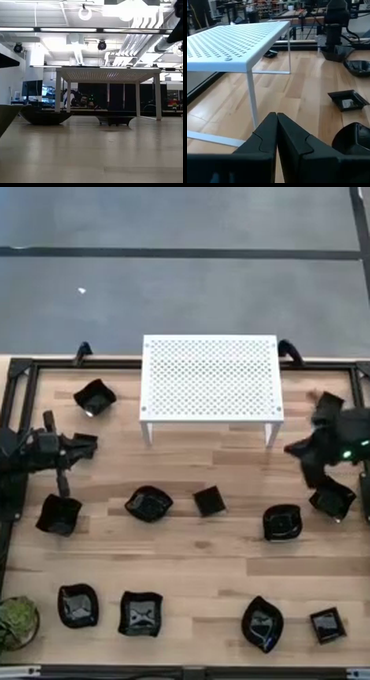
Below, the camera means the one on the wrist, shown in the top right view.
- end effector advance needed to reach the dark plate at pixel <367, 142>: 10.2 centimetres
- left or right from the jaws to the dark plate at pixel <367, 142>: Right
